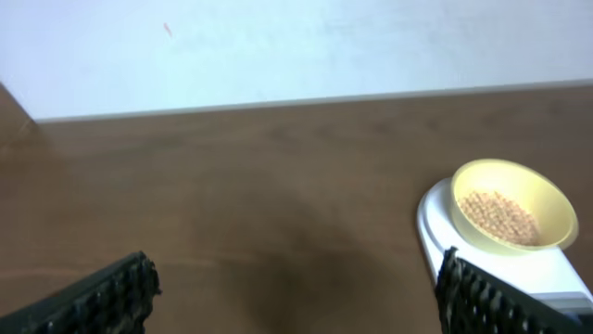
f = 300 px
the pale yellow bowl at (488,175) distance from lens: 0.370 meters
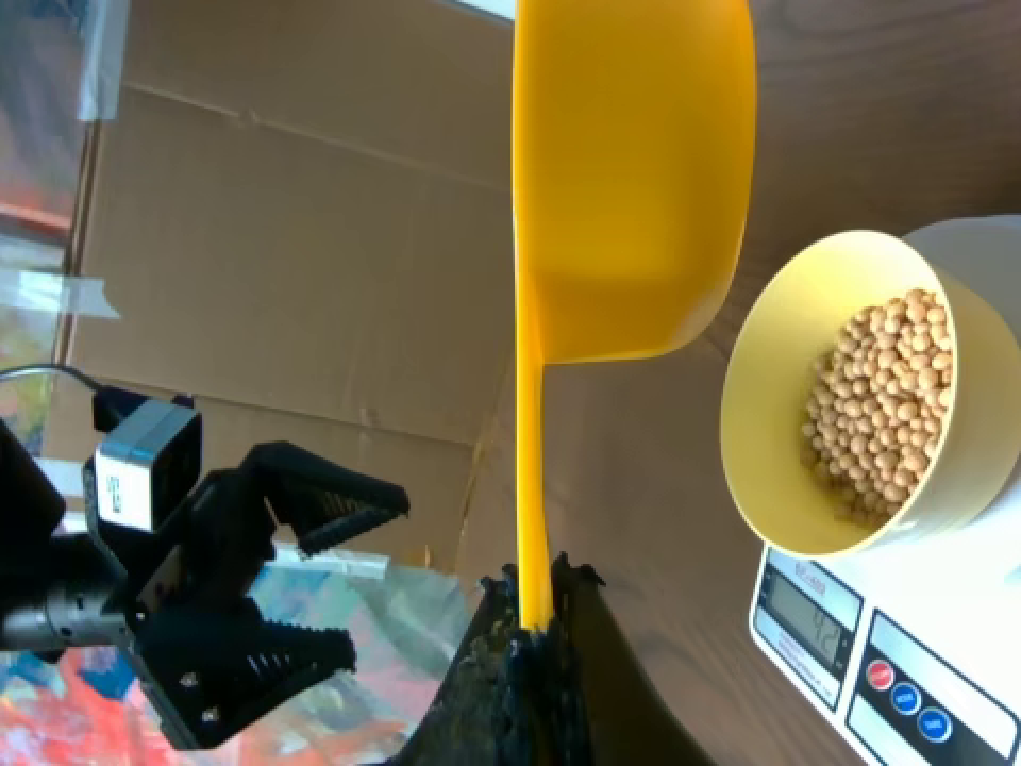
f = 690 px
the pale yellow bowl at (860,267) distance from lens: 0.257 meters
